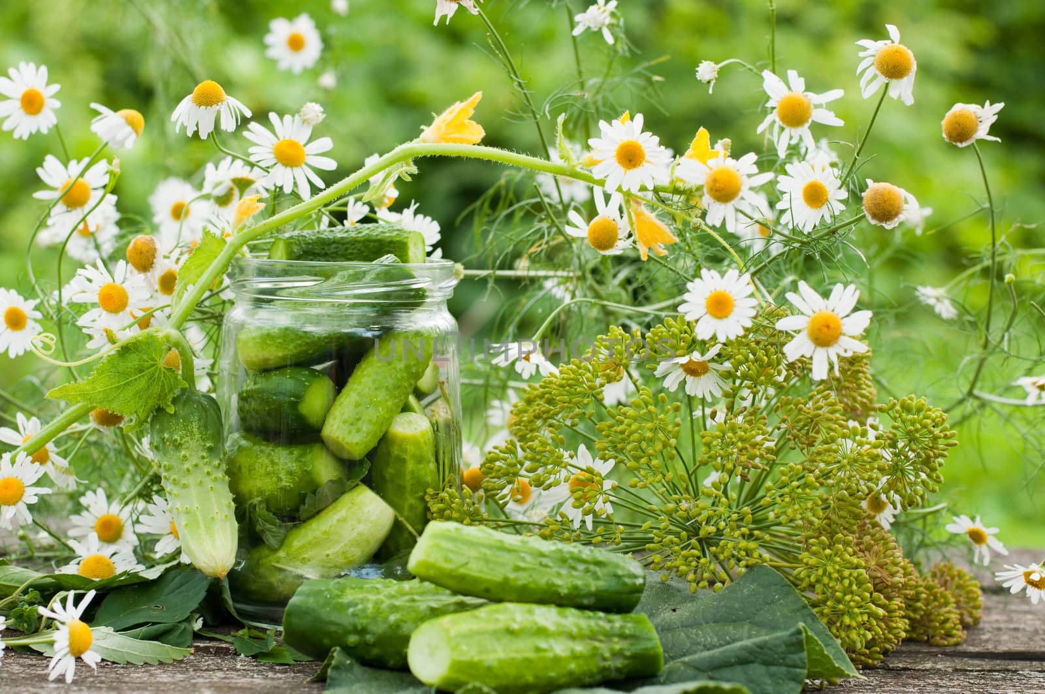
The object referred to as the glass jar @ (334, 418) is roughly 153 millimetres long.
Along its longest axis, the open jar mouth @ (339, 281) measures 95 millimetres.
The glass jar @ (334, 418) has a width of 101 millimetres.
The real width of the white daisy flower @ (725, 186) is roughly 35 millimetres.
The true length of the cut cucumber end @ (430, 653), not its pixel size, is 23 millimetres.
